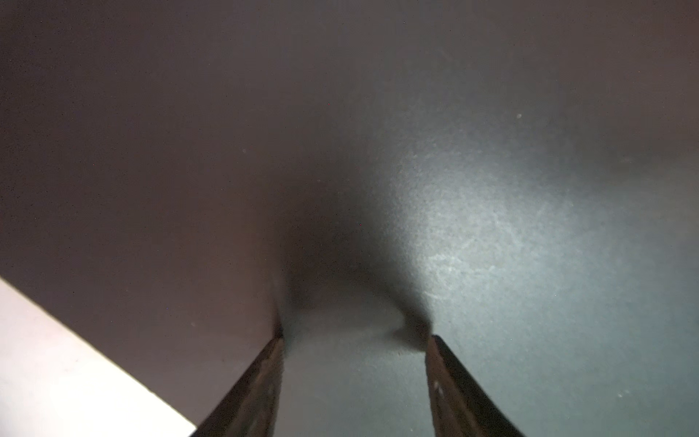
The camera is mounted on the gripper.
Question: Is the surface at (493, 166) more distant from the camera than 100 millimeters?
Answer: Nope.

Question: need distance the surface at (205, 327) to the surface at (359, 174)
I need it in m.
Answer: About 0.079 meters.

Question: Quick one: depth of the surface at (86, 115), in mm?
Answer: About 66 millimeters.

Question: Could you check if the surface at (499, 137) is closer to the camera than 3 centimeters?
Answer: Nope.

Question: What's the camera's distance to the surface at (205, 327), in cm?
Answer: About 9.2 centimeters.

